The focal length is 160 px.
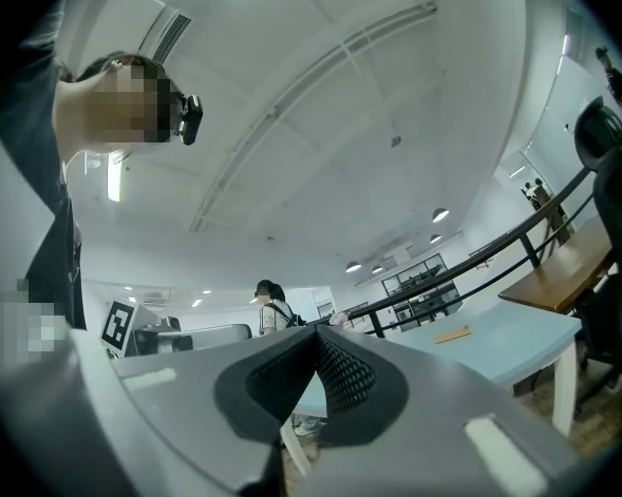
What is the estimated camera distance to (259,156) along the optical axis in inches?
98.31

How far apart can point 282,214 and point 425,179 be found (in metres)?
4.281

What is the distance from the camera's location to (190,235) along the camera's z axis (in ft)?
10.412

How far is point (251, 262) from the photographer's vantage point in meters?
4.126

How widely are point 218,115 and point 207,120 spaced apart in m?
0.167

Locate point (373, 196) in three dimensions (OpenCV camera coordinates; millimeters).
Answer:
(1744, -1463, 4204)

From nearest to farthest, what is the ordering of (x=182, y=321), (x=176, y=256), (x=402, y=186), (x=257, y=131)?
(x=257, y=131)
(x=176, y=256)
(x=402, y=186)
(x=182, y=321)

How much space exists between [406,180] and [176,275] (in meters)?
6.139

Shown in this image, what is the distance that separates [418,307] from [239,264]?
27.235 ft

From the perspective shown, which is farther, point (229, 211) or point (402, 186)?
point (402, 186)

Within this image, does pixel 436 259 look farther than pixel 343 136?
Yes

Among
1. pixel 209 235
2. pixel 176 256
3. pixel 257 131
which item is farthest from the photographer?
pixel 209 235

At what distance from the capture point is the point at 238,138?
193.2 centimetres

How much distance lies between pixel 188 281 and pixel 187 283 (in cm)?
5.1

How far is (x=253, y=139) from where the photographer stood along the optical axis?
2013 mm

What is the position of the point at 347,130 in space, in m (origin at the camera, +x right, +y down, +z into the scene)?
(0.642, -2.113, 2.435)

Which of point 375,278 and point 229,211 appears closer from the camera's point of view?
point 229,211

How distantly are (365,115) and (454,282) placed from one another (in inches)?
310.61

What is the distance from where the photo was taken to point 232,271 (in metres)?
3.731

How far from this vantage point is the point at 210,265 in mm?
3393

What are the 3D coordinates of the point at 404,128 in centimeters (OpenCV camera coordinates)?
(189.8, -247.9, 251.8)

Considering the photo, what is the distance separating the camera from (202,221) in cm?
304.1

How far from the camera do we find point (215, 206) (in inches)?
112.75
